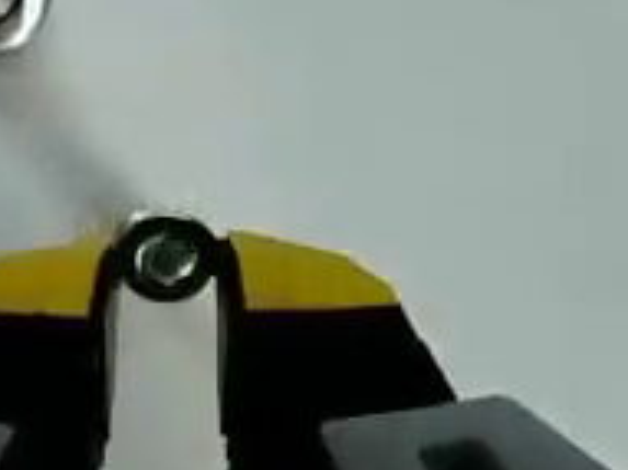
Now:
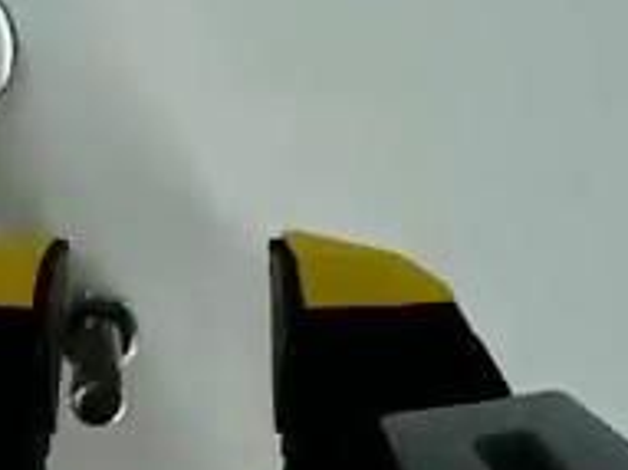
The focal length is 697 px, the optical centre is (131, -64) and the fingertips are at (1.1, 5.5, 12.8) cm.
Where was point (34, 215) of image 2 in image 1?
[65, 138]
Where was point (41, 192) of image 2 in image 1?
[70, 117]
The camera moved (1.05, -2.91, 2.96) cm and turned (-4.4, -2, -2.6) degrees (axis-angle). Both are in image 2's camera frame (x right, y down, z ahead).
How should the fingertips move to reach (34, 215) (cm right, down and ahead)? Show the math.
Match in image 1: (65, 138)
Lens distortion: too large to triangulate
Estimated depth: about 16.6 cm
Right of the camera: about -2.5 cm
Down from the camera: about 7.1 cm
From the fingertips = (right, down, depth) - fingertips = (-2.5, 7.1, 16.6) - (1.1, 5.5, 12.8) = (-3.6, 1.6, 3.8) cm
Between the fingers? no
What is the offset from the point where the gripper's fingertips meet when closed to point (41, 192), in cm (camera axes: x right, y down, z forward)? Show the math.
Match in image 1: (70, 117)
Lens distortion: significant, but it mostly cancels in the depth
Corrected for the turn = (70, 117) rotated by (4.4, 2, 2.6) degrees = (88, 58)
Shift in y = 58 - 192 = -134 px
Pixels from centre = 58 - (-64) = 122 px
Depth = (focal length * move down - pixels from centre * move ahead) / shift = (697 * (-2.91) - 122 * 2.96) / (-134) = (-2028.27 - 361.12) / (-134) = -2389.39 / (-134) = 17.8 cm
Right of the camera: about -2.4 cm
Down from the camera: about 6.9 cm
From the fingertips = (right, down, depth) - fingertips = (-2.4, 6.9, 17.8) - (1.1, 5.5, 12.8) = (-3.5, 1.4, 5.0) cm
Between the fingers? no
